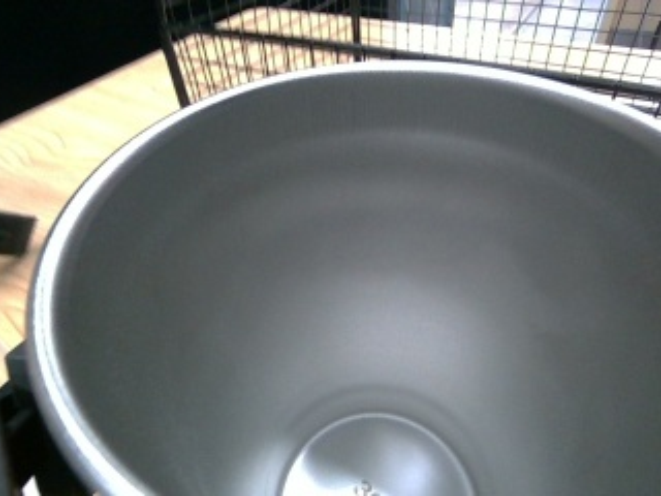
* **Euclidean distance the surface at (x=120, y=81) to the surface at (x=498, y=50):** 37.3 centimetres
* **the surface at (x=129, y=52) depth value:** 115.7 centimetres
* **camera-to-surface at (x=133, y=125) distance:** 37.4 centimetres
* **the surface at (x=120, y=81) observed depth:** 44.8 centimetres
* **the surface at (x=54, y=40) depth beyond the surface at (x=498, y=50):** 57.8 centimetres
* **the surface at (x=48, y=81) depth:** 102.4 centimetres
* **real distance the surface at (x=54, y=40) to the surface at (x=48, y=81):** 9.1 centimetres
